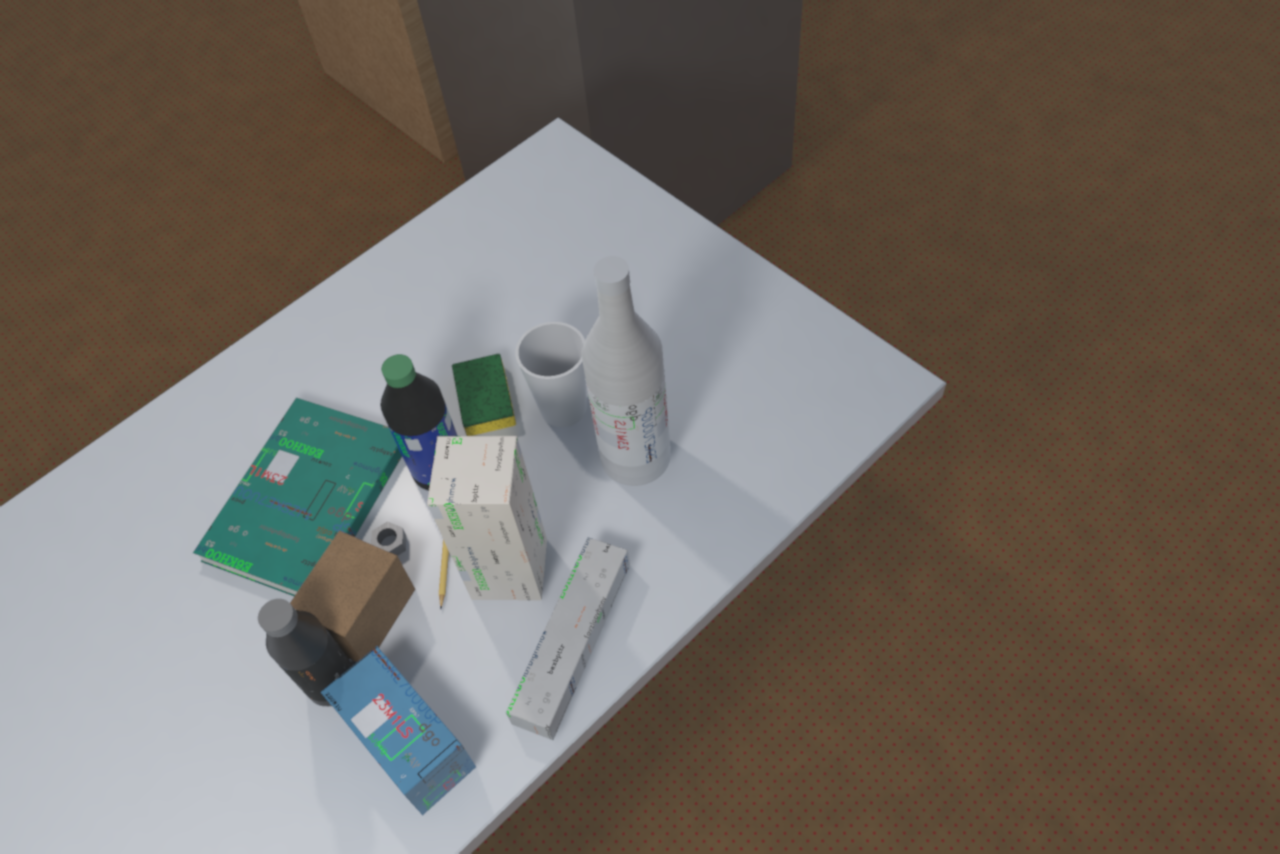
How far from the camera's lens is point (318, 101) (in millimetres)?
2790

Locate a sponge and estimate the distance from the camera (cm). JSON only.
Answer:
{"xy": [483, 395], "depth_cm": 121.8}

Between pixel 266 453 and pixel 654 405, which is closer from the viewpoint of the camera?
pixel 654 405

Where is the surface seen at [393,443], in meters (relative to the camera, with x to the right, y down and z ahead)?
(-0.265, 0.018, 1.196)

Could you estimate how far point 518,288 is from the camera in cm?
133.2

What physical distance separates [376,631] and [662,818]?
0.880 m

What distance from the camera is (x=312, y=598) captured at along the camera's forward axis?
1039mm

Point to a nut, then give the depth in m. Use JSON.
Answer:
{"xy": [386, 532], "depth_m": 1.151}

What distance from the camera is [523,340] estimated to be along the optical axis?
1.155 m

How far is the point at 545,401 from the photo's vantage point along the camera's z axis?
1.170m

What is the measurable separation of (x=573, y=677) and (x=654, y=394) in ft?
0.902

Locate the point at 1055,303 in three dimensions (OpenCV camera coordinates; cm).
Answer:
(85.8, -25.5, 229.5)

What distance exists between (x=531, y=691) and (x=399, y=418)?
28.9cm

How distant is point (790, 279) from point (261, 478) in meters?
0.637

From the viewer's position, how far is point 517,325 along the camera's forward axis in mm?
1301

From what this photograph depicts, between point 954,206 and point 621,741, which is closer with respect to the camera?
point 621,741

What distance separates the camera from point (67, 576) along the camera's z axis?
45.56 inches

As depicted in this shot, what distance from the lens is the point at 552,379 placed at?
3.690 ft

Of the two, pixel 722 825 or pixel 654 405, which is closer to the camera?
pixel 654 405
